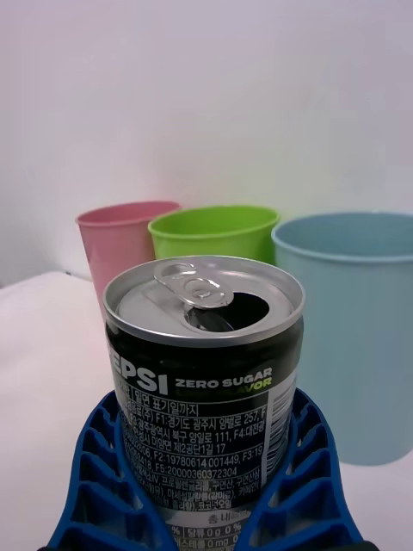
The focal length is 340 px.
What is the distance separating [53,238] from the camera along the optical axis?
89.6 centimetres

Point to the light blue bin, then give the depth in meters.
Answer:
[361,328], 0.280 meters

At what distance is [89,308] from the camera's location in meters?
0.76

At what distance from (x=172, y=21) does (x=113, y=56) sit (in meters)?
0.14

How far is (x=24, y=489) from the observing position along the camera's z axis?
356 mm

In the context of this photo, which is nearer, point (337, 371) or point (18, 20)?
point (337, 371)

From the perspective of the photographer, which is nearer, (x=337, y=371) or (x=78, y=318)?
(x=337, y=371)

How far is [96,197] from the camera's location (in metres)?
0.72

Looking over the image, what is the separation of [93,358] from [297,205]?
16.13 inches

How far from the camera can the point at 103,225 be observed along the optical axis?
46.3 centimetres

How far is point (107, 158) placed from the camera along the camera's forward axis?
0.65m

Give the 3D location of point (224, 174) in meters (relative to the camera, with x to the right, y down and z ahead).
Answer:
(0.031, -0.154, 0.502)

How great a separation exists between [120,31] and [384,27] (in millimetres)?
392

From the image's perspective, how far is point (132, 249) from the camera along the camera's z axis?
1.545 ft

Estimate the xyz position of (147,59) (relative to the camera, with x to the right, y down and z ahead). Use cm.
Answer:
(-8.5, -33.5, 51.3)

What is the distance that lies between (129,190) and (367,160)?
0.42 m

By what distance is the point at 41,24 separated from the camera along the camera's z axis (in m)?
0.62

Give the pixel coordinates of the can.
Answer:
[204, 378]

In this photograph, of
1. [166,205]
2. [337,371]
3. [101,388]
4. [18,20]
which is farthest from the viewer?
[18,20]
